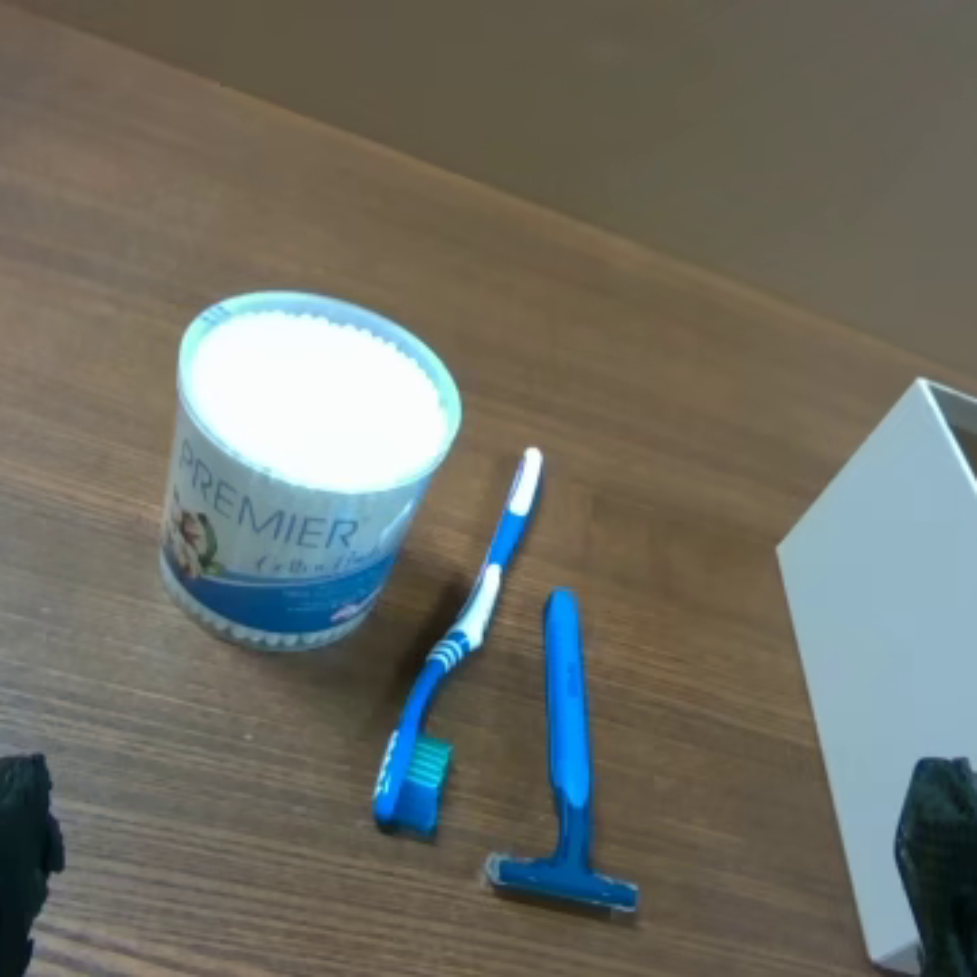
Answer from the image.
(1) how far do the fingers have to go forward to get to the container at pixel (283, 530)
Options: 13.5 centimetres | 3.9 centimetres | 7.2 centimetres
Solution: 13.5 centimetres
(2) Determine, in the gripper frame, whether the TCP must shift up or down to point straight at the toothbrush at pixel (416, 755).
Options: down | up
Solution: down
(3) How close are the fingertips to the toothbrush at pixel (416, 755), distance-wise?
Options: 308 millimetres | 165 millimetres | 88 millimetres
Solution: 165 millimetres
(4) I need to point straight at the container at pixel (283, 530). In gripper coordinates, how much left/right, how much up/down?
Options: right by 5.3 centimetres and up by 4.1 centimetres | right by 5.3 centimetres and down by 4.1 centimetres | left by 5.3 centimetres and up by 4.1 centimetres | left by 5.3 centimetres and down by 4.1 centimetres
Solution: left by 5.3 centimetres and down by 4.1 centimetres
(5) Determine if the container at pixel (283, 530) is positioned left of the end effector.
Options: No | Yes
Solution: Yes
